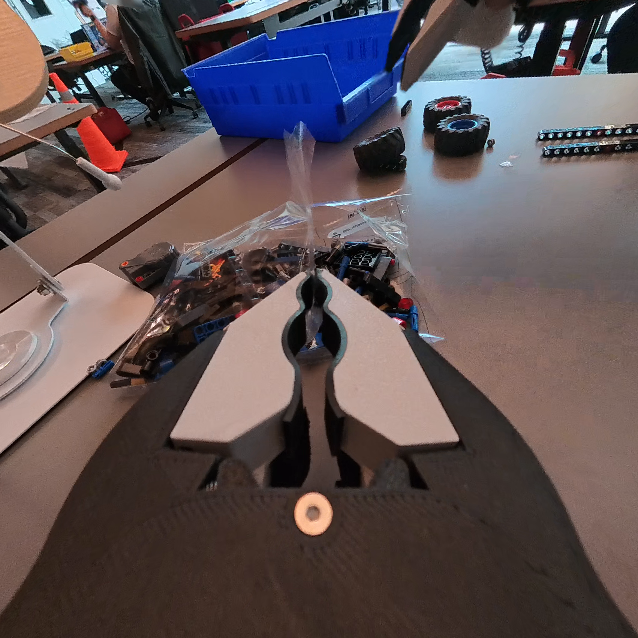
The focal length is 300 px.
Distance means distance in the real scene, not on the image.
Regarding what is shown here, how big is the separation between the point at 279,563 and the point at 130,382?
20.4 cm

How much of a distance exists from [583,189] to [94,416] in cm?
42.7

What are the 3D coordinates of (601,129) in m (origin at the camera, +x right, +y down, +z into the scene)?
(0.286, -0.193, 0.300)

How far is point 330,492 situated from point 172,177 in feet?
1.708

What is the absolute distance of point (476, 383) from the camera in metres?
0.175

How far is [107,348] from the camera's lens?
9.63 inches

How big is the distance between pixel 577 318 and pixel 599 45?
335.9 cm

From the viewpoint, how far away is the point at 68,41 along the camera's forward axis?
4192mm

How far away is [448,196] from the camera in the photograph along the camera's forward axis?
0.947 feet

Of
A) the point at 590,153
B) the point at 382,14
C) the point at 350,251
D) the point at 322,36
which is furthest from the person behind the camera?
the point at 322,36

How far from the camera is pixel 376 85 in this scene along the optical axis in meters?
0.404

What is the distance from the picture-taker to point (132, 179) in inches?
18.88

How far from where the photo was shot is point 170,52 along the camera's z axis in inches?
106.58

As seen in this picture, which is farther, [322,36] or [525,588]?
[322,36]

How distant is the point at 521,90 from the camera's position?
40.9cm

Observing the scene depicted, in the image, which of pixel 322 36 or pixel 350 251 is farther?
pixel 322 36

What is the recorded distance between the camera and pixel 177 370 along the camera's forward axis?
0.267ft

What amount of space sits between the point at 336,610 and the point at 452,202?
1.015ft

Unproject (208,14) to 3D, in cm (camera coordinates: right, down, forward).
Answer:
(-89.9, -247.6, 232.0)

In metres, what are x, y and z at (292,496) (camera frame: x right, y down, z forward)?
(-0.005, 0.030, 0.053)

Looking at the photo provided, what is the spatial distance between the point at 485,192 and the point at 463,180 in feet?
0.098

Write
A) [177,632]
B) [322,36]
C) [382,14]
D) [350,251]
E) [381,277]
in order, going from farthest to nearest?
[322,36]
[382,14]
[350,251]
[381,277]
[177,632]

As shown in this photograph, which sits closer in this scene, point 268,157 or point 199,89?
point 268,157
